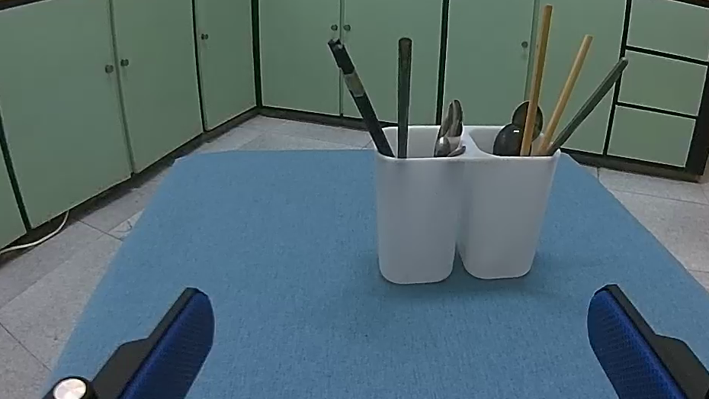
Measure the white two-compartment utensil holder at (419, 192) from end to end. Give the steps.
True size ≈ 13.7 cm
Endpoints: (420, 126), (420, 282)
Apparent size = 282 - 126 = 156 px
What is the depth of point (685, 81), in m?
1.596
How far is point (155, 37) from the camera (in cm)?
152.6
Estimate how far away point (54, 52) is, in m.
1.121
